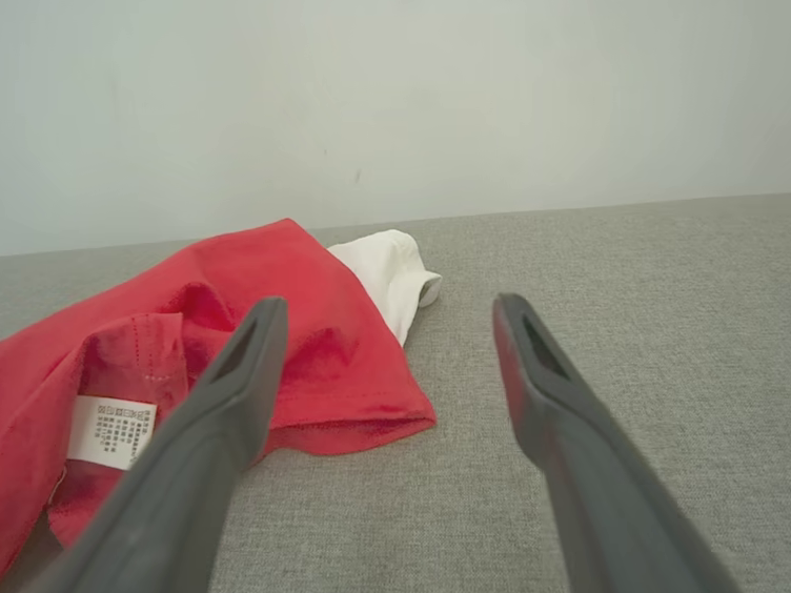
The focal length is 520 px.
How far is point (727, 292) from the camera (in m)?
0.302
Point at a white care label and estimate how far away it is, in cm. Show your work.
Position in the image: (110, 422)
Opposite edges: (107, 464), (116, 399)
Apparent span = sqrt((116 - 107)^2 + (464 - 399)^2) = 66 px
True span: about 2.6 cm
Depth = focal length * true span / apparent span = 520 * 2.6 / 66 = 20.5 cm
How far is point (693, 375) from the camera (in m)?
0.245
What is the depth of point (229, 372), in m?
0.091
